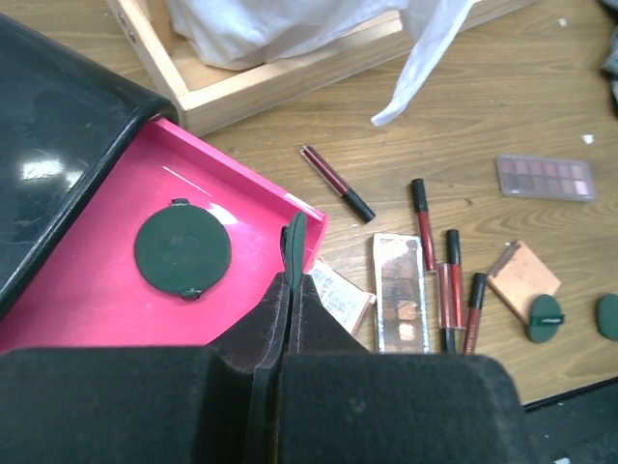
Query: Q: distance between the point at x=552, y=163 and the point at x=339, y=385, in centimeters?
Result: Around 54.0 cm, point to point.
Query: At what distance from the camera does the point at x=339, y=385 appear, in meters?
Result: It's 0.032 m away.
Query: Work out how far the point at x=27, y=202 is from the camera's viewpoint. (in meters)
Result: Roughly 0.154 m.
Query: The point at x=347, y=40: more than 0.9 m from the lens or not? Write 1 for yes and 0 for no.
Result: 0
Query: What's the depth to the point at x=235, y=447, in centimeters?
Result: That's 5.3 cm.
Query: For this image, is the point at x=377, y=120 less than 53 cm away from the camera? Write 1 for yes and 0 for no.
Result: 1
